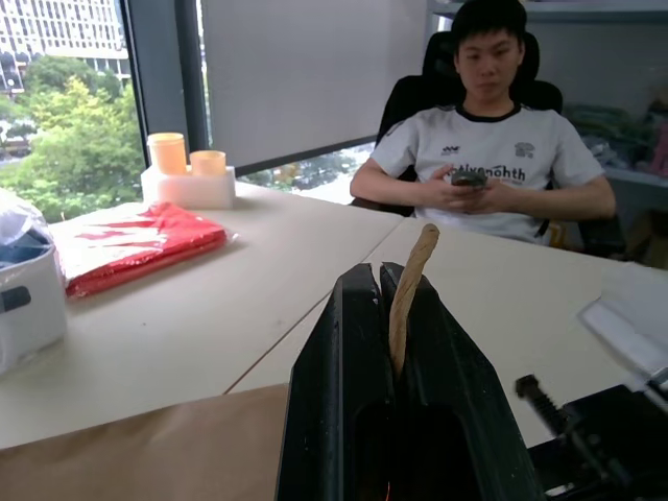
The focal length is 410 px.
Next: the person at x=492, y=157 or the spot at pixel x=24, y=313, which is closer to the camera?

The spot at pixel x=24, y=313, I think.

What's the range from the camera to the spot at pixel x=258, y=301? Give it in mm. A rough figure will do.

I'd estimate 485 mm.

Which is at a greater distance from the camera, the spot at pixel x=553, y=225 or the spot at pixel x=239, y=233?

The spot at pixel x=553, y=225 is the more distant one.

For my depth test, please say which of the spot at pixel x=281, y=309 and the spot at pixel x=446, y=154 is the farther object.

The spot at pixel x=446, y=154 lies farther out.

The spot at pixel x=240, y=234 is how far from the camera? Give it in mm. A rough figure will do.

Roughly 656 mm.

